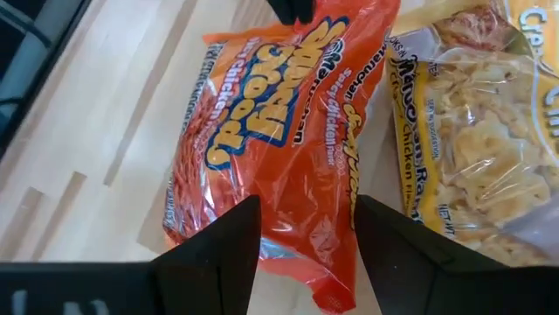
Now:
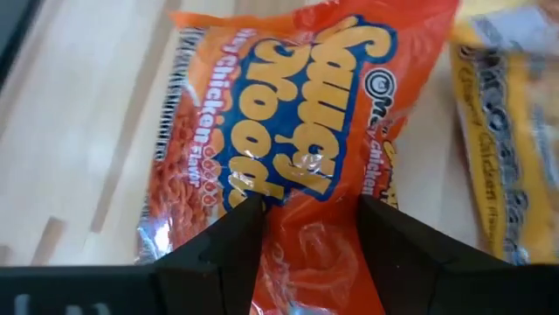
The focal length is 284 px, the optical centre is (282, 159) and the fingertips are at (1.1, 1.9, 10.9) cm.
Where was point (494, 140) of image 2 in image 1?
[411, 130]
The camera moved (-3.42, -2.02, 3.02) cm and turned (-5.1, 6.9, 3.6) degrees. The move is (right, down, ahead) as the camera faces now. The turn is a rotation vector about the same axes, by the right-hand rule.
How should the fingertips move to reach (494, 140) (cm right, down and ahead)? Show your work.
Match in image 1: (411, 130)
Lens distortion: small
With the camera's turn undone = (411, 130) rotated by (5.1, -6.9, -3.6) degrees = (370, 99)
Shift in x = 370 - 494 = -124 px
Pixels from centre = 370 - 282 = 88 px
Depth = (focal length × move right - pixels from centre × move ahead) / shift = (284 × (-3.42) - 88 × 3.02) / (-124) = (-971.28 - 265.76) / (-124) = -1237.04 / (-124) = 10.0 cm
Right of the camera = (x - centre x) × depth / focal length = (494 - 282) × 10.0 / 284 = 7.5 cm
Down from the camera = (y - centre y) × depth / focal length = (140 - 159) × 10.0 / 284 = -0.7 cm
Offset = (right, down, depth) - fingertips = (7.5, -0.7, 10.0) - (1.1, 1.9, 10.9) = (6.4, -2.6, -0.9) cm
Between the fingers? no
